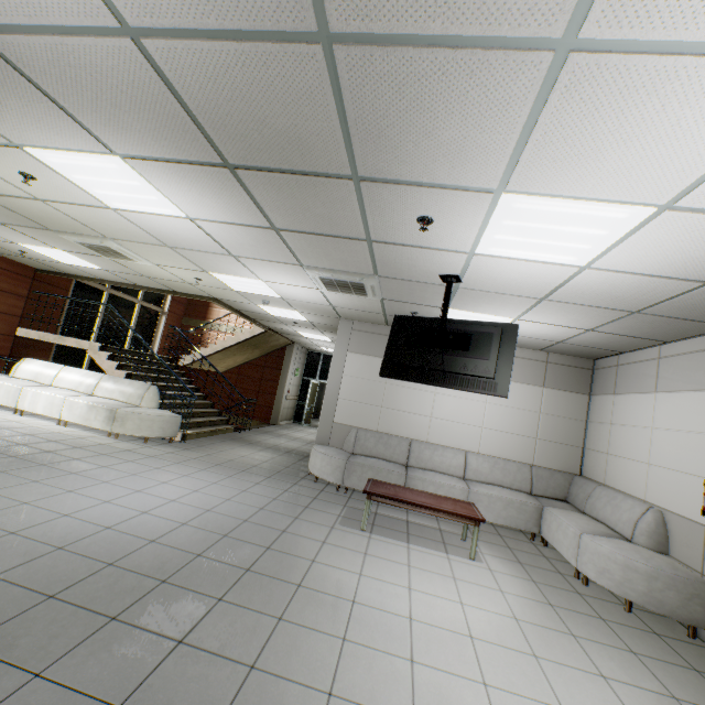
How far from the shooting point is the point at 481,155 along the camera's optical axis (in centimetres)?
209

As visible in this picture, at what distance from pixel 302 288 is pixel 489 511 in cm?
483

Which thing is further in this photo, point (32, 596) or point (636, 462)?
point (636, 462)

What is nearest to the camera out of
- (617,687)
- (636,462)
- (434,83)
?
(434,83)

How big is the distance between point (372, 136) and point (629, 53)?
47.6 inches

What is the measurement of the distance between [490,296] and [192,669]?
440 cm

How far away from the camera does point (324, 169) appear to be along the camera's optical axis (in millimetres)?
2516

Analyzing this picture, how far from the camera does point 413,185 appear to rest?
8.24ft

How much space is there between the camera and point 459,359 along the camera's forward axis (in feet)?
13.2

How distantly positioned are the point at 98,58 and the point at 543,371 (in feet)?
24.3

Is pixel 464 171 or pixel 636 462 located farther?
pixel 636 462

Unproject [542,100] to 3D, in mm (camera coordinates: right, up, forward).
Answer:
(904, 1198, 1678)

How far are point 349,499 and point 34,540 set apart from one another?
4088 mm

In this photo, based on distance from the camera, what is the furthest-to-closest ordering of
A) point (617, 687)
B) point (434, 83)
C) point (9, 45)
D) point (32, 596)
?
1. point (617, 687)
2. point (32, 596)
3. point (9, 45)
4. point (434, 83)

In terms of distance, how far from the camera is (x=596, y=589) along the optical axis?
4.32 meters

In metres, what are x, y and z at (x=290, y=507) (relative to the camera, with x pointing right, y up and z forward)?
(-0.89, -2.22, 5.06)

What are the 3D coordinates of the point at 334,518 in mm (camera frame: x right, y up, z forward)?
(-256, -2339, 4973)

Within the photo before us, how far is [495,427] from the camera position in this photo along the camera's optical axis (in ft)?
22.5

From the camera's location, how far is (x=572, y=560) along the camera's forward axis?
4.62m

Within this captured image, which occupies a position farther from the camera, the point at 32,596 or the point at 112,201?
the point at 112,201

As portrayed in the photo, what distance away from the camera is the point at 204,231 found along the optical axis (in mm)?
4188

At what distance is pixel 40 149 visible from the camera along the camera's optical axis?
3047 mm

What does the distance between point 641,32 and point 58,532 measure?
5101mm
